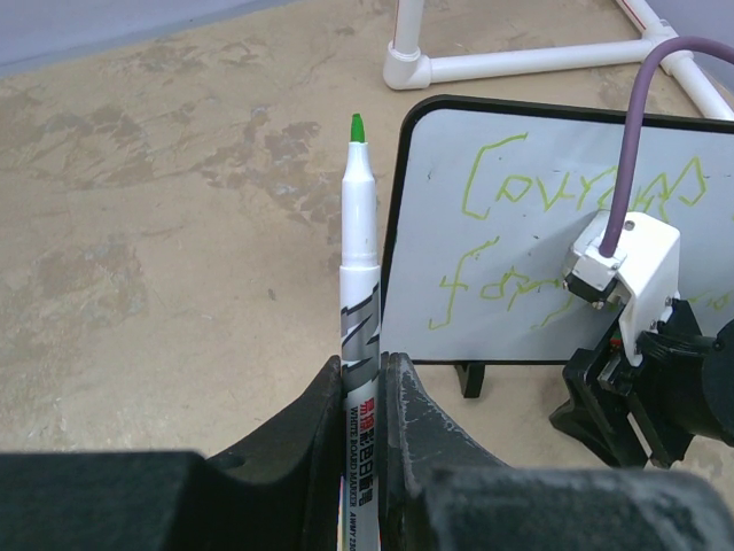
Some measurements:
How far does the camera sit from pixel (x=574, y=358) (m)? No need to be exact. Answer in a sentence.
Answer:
The estimated depth of pixel (x=574, y=358) from the camera is 0.28 m.
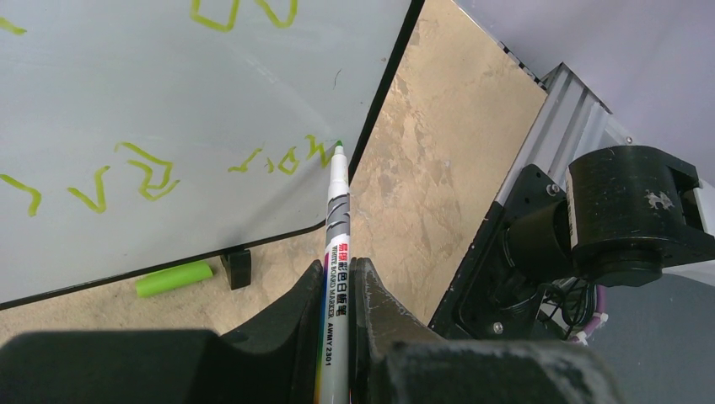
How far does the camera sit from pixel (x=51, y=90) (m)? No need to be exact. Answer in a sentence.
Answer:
The estimated depth of pixel (x=51, y=90) from the camera is 0.10 m.
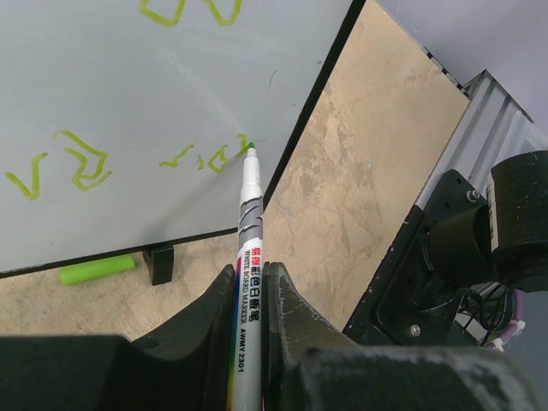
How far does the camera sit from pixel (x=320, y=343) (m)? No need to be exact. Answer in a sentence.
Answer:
The estimated depth of pixel (x=320, y=343) from the camera is 0.07 m.
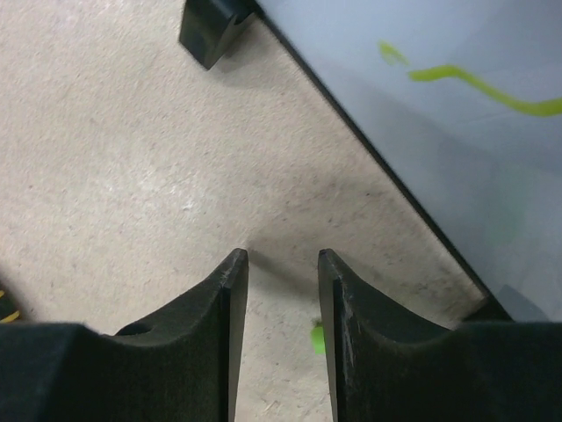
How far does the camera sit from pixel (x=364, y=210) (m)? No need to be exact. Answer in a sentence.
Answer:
The estimated depth of pixel (x=364, y=210) from the camera is 0.15 m.
